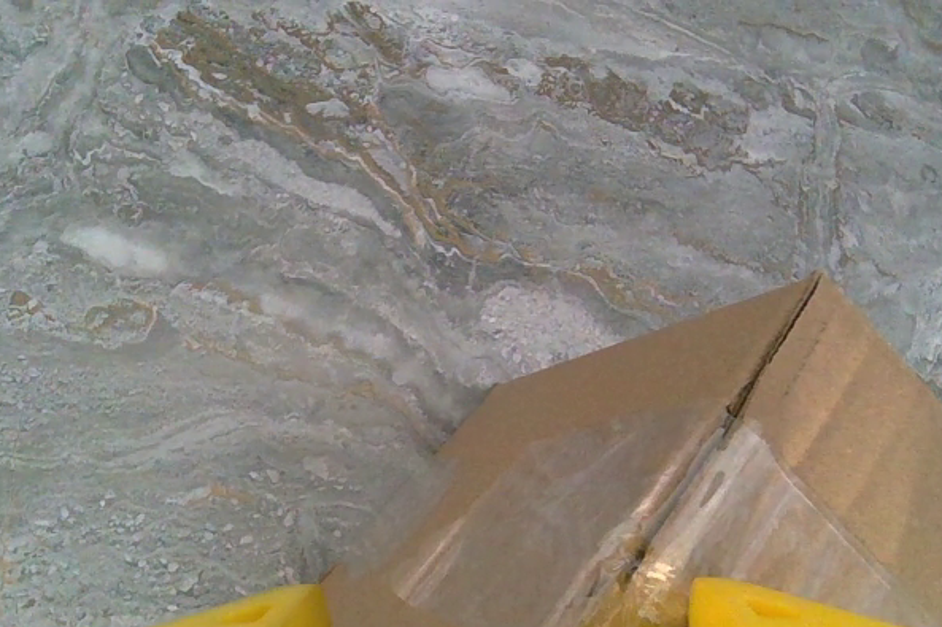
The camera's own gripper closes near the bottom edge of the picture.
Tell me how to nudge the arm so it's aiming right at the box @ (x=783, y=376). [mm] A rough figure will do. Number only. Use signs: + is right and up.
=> (50, 25)
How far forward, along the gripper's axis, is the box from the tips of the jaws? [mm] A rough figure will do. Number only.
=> 31
